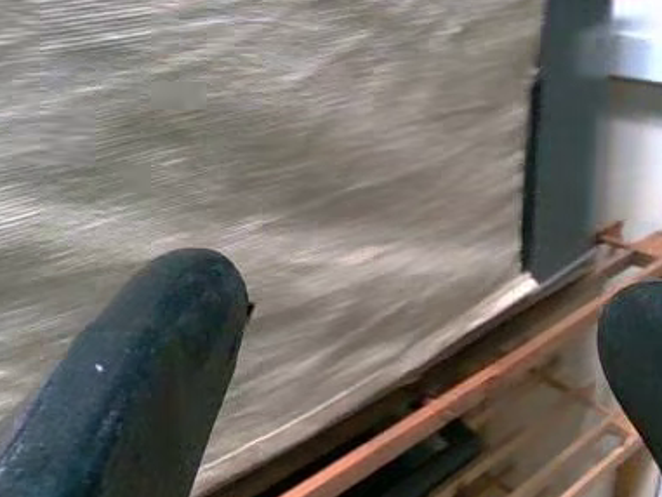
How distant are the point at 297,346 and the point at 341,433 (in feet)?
0.275

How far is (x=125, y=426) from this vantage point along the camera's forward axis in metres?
0.065

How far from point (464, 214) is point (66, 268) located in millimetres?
214

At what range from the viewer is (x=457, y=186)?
38.3cm

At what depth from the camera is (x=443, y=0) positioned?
1.107 feet

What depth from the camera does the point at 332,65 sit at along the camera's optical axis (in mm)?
310

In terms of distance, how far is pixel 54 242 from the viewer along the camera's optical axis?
266 millimetres

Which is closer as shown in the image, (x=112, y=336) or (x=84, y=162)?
(x=112, y=336)

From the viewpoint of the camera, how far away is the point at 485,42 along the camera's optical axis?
363 millimetres

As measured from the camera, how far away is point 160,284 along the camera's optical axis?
86mm

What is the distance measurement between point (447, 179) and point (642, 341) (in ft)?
0.955

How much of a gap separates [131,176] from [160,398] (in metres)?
0.215

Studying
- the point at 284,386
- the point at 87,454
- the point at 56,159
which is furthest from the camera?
the point at 284,386

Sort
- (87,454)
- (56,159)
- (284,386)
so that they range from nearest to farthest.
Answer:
(87,454) < (56,159) < (284,386)

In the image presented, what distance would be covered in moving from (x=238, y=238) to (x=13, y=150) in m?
0.096

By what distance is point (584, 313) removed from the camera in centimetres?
50.0

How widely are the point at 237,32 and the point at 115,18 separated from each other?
0.047m

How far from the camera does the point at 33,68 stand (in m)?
0.246

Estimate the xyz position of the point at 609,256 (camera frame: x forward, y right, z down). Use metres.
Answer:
(0.550, 0.221, 0.006)

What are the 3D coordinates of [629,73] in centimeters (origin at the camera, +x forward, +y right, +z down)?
(53.9, 23.4, -13.7)

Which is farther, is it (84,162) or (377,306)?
(377,306)

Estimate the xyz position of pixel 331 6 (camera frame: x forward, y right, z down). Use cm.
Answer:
(30.2, 0.0, -10.4)

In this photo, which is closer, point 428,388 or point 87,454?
point 87,454
